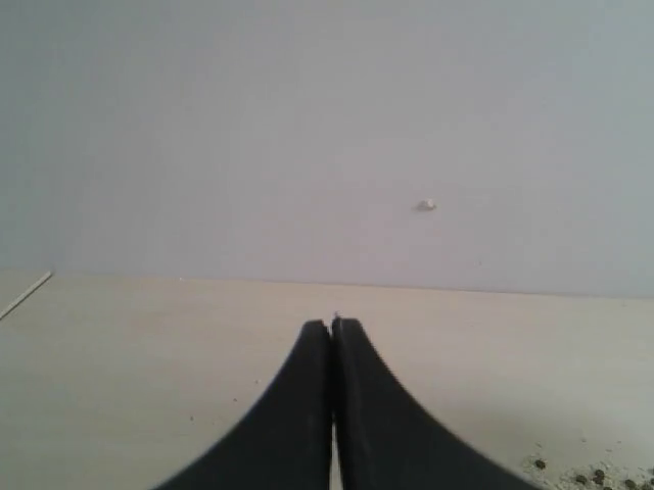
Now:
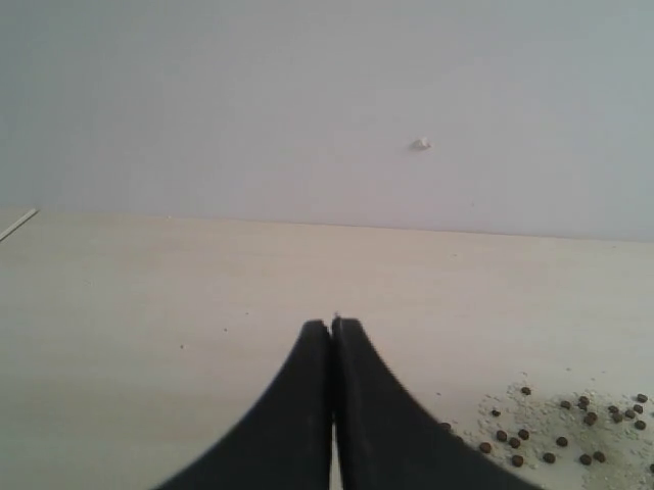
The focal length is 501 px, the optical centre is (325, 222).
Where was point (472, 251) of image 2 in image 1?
[481, 311]
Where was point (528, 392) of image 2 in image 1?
[543, 465]
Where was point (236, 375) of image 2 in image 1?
hidden
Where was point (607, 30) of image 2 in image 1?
[604, 96]
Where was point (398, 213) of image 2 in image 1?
[405, 272]
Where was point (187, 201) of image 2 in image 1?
[198, 263]
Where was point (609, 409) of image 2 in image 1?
[626, 484]
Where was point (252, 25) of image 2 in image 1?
[262, 97]
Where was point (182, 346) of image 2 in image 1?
[191, 418]
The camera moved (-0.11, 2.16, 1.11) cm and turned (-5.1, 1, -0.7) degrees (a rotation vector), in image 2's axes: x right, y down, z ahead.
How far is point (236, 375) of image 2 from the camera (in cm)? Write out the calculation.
Match in image 1: hidden, so can't triangulate
Depth by eye: about 42.5 cm
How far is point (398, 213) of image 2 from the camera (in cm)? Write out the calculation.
Match in image 1: (405, 272)
Lens distortion: small
Corrected for the turn = (405, 272) rotated by (5.1, -1, 0.7) degrees = (395, 228)
Shift in y = 228 - 213 = 15 px
Pixels from centre = 228 - 222 = 6 px
Depth = (focal length * move down - pixels from centre * move ahead) / shift = (501 * 2.16 - 6 * 1.11) / 15 = (1082.16 - 6.66) / 15 = 1075.5 / 15 = 71.7 cm
